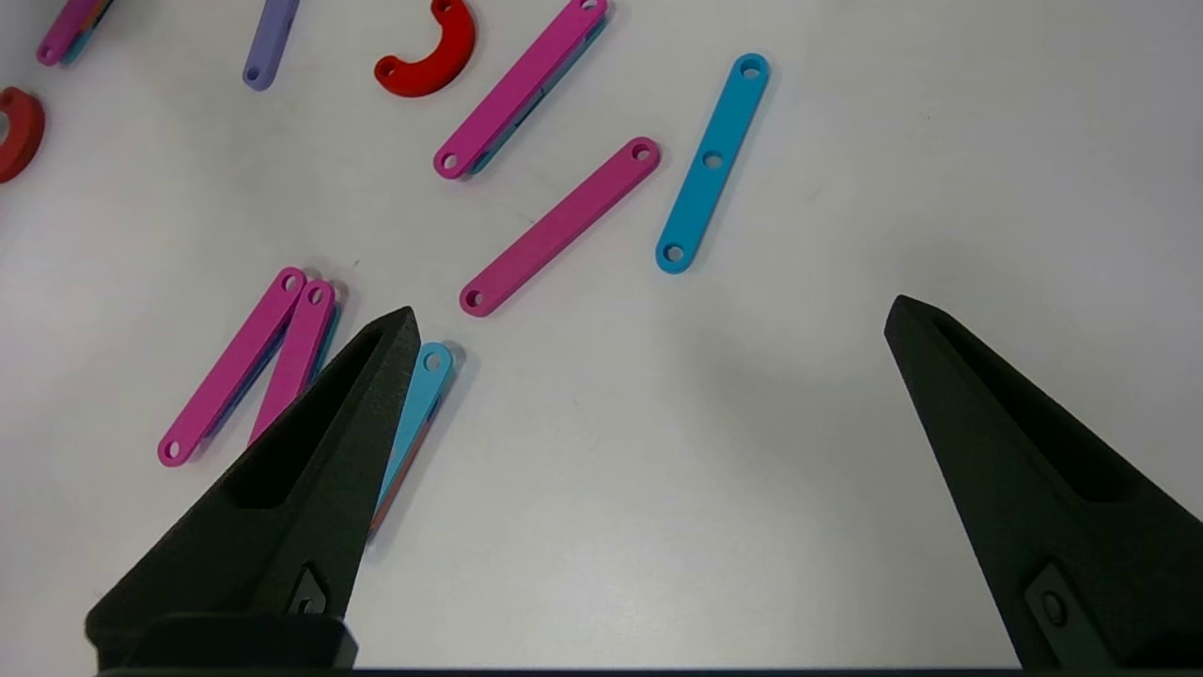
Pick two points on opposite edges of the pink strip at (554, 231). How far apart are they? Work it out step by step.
Actual span ~ 12.8 cm
Edge pixels: (464, 311), (655, 143)
Apparent span = sqrt((655 - 464)**2 + (311 - 143)**2) = 254 px
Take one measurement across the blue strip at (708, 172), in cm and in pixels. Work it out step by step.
Actual span ~ 11.8 cm
Edge pixels: (667, 272), (758, 54)
Apparent span = sqrt((758 - 667)**2 + (272 - 54)**2) = 236 px
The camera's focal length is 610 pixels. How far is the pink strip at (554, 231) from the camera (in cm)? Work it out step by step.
Depth = focal length * actual span / apparent span = 610 * 12.8 / 254 = 30.7 cm
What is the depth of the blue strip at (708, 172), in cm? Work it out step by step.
Depth = focal length * actual span / apparent span = 610 * 11.8 / 236 = 30.5 cm
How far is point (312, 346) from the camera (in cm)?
32.4
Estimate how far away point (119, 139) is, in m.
0.409
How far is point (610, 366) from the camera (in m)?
0.295
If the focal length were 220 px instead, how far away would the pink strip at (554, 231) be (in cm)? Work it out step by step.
Depth = focal length * actual span / apparent span = 220 * 12.8 / 254 = 11.1 cm
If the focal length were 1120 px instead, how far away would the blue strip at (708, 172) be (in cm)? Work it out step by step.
Depth = focal length * actual span / apparent span = 1120 * 11.8 / 236 = 56.0 cm
